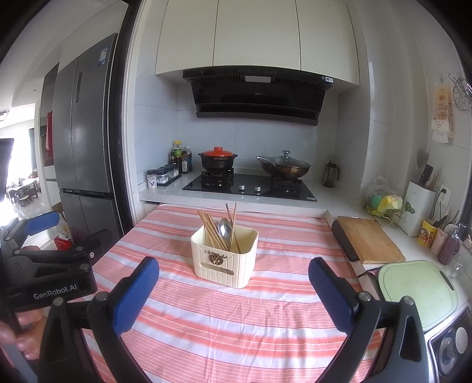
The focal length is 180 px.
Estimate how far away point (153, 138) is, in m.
1.028
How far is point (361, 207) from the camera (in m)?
0.852
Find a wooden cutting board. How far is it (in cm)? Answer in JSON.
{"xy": [372, 245], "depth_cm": 49.7}
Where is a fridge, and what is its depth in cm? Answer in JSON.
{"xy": [84, 162], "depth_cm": 88.0}
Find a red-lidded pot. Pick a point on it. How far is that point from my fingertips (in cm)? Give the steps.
Where the fingertips would meet: at (234, 253), depth ≈ 12.9 cm
Red-lidded pot: at (217, 160), depth ≈ 106.5 cm
Ahead = object depth - fingertip depth = 106.5 - 12.9 = 93.6 cm
Right of the fingertips ≈ -9.5 cm
Down from the fingertips ≈ -29.8 cm
Total distance = sqrt(ahead^2 + right^2 + down^2) = sqrt(93.6^2 + (-9.5)^2 + (-29.8)^2) = 98.7 cm
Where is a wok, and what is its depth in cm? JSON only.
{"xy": [284, 166], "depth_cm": 95.7}
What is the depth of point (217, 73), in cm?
83.5
